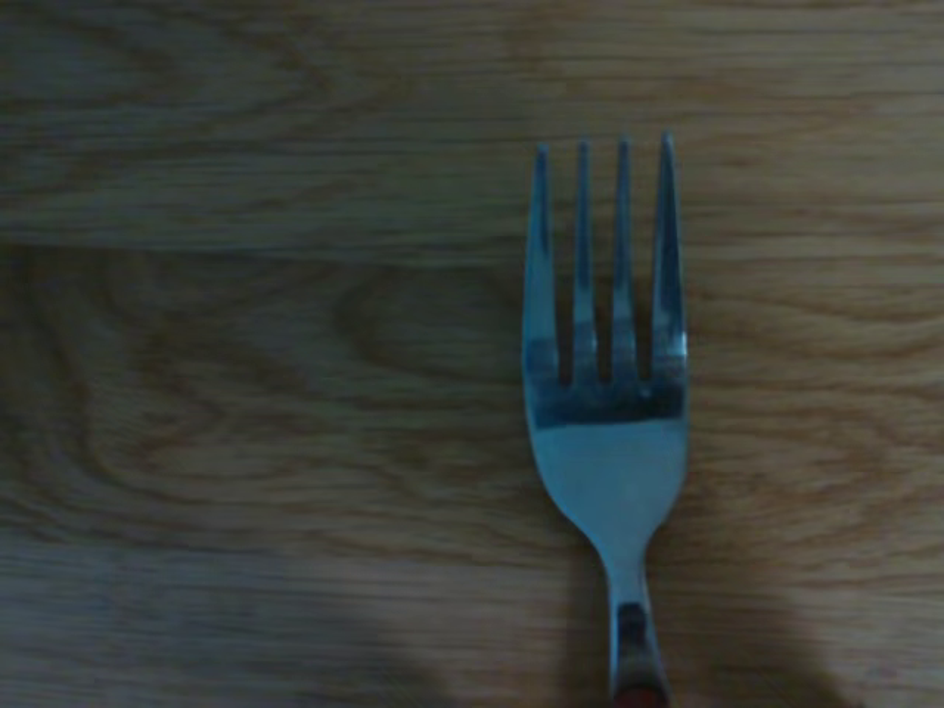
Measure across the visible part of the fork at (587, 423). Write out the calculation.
Physical span ≈ 2.7 cm
Opposite edges: (528, 425), (688, 420)
Span in pixels = √((688 - 528)² + (425 - 420)²) = 160 px
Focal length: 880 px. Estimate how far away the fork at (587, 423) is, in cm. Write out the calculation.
Depth = focal length × physical span / span in pixels = 880 × 2.7 / 160 = 14.8 cm
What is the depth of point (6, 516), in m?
0.152
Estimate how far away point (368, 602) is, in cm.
15.0
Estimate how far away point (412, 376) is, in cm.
15.5
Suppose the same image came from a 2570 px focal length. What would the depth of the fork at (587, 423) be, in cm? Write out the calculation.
Depth = focal length × physical span / span in pixels = 2570 × 2.7 / 160 = 43.4 cm
